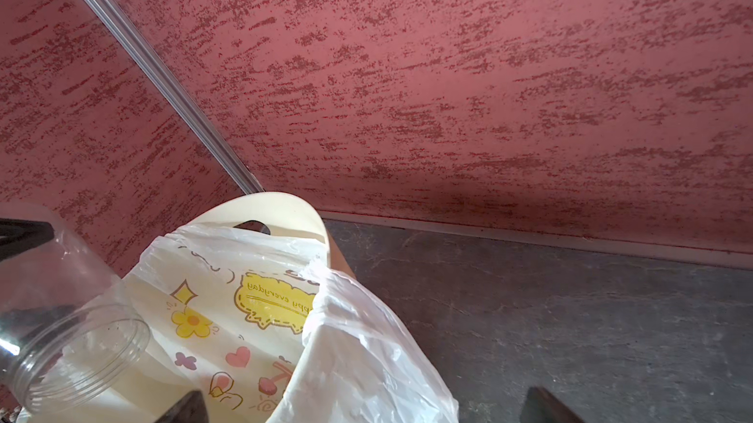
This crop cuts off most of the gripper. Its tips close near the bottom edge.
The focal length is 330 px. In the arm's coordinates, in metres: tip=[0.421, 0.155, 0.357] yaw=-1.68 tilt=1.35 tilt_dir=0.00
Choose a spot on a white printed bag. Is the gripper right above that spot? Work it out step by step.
White printed bag: at (355, 394)
Where the gripper would land: below the picture
Offset right in the picture ~ -0.041 m
Offset up in the picture ~ 0.044 m
Picture right, in the arm's axes = (cos(yaw), sin(yaw)) = (cos(-1.68), sin(-1.68)) = (-0.109, -0.994)
Picture up, in the arm's axes = (-sin(yaw), cos(yaw)) = (0.994, -0.109)
Move = offset right * picture right + offset up * picture up = -0.041 * (-0.109, -0.994) + 0.044 * (0.994, -0.109) = (0.048, 0.036) m
Goal = tip + move = (0.421, 0.155) + (0.048, 0.036) = (0.469, 0.191) m
Length of the move = sqrt(0.048**2 + 0.036**2) = 0.060 m
Lined up (within 0.02 m)? 0.060 >= 0.02, so no
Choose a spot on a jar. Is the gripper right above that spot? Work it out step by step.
Jar: at (52, 324)
Where the gripper would land: below the picture
Offset right in the picture ~ -0.191 m
Offset up in the picture ~ 0.068 m
Picture right, in the arm's axes = (cos(yaw), sin(yaw)) = (cos(-1.68), sin(-1.68)) = (-0.109, -0.994)
Picture up, in the arm's axes = (-sin(yaw), cos(yaw)) = (0.994, -0.109)
Move = offset right * picture right + offset up * picture up = -0.191 * (-0.109, -0.994) + 0.068 * (0.994, -0.109) = (0.088, 0.182) m
Goal = tip + move = (0.421, 0.155) + (0.088, 0.182) = (0.509, 0.337) m
Length of the move = sqrt(0.088**2 + 0.182**2) = 0.202 m
Lined up (within 0.02 m)? 0.202 >= 0.02, so no
